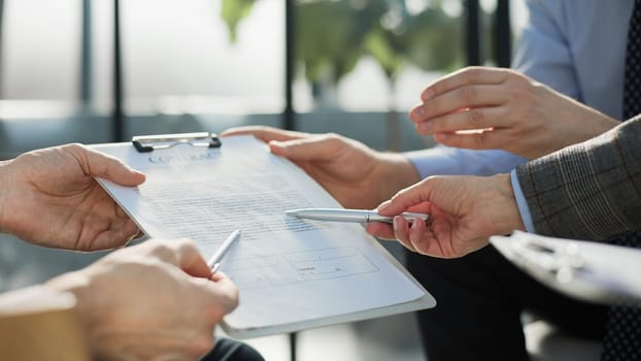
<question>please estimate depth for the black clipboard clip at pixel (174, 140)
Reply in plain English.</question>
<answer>In this image, the depth of the black clipboard clip at pixel (174, 140) is roughly 118.9 cm.</answer>
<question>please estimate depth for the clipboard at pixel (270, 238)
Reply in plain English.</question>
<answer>In this image, the depth of the clipboard at pixel (270, 238) is roughly 103.1 cm.</answer>
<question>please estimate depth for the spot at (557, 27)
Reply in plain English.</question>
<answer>In this image, the depth of the spot at (557, 27) is roughly 146.2 cm.</answer>
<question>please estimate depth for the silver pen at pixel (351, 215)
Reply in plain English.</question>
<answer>In this image, the depth of the silver pen at pixel (351, 215) is roughly 106.7 cm.</answer>
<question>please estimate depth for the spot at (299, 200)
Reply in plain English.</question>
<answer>In this image, the depth of the spot at (299, 200) is roughly 111.3 cm.</answer>
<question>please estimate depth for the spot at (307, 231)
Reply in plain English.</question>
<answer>In this image, the depth of the spot at (307, 231) is roughly 105.8 cm.</answer>
